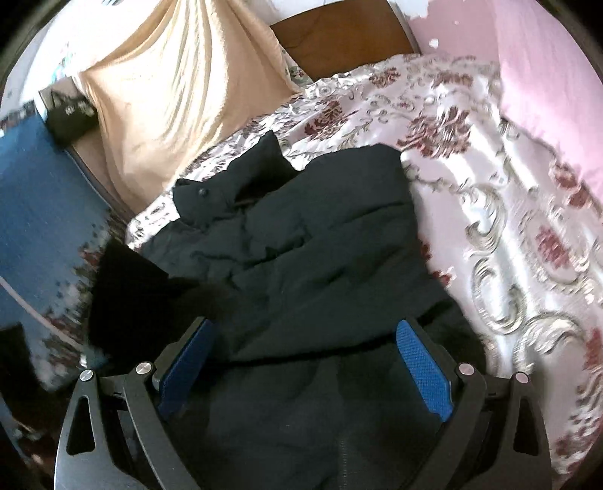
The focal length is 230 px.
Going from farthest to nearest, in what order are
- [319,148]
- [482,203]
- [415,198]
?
[319,148], [415,198], [482,203]

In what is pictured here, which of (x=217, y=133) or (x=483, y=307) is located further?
(x=217, y=133)

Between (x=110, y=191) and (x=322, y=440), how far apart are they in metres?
1.536

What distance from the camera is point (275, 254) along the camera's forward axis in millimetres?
228

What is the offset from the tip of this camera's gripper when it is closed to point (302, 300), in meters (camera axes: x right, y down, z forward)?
(-0.001, -0.001, 0.050)

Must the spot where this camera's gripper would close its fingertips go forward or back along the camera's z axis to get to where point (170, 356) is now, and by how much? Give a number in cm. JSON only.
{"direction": "back", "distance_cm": 5.6}

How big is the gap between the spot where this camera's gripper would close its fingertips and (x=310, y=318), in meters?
0.036

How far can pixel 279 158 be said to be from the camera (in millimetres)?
315

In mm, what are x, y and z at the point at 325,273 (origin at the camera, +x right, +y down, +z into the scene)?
(17, 14, 182)

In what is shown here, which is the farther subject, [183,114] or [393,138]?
[183,114]

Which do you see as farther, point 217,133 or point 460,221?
point 217,133

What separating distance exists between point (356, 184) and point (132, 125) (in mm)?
1354

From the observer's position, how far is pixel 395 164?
8.92 inches

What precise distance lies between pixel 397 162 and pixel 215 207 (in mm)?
263

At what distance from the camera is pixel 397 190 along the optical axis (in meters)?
0.203

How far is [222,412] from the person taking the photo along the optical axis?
0.456 ft

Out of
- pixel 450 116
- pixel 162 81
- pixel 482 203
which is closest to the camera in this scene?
pixel 482 203

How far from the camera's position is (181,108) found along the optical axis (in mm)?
850

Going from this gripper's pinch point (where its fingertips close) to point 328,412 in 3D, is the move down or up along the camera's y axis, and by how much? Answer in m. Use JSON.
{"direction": "down", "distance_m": 0.059}

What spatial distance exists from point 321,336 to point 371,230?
0.308ft

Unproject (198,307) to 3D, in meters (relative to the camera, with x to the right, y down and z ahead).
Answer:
(-0.105, 0.053, 0.214)

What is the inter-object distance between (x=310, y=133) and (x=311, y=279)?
0.434 m

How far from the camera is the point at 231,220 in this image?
0.321 m

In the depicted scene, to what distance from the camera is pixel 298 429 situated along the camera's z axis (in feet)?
0.378

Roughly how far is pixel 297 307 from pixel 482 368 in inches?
5.61

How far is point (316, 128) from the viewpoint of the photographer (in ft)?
1.644

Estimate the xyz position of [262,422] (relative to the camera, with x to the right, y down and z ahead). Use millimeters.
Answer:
(-28, 113, 126)
